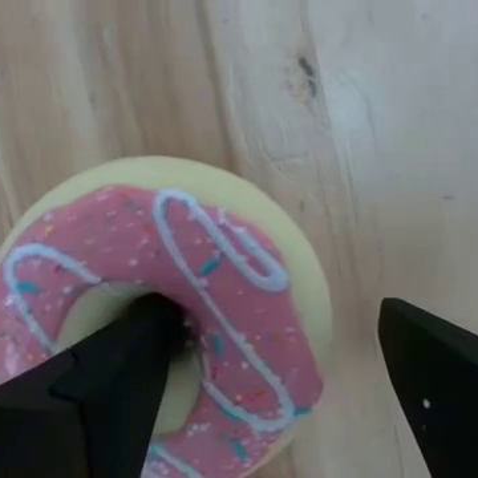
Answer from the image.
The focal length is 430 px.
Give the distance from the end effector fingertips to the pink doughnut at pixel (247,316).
Around 2.2 centimetres to the pink doughnut at pixel (247,316).
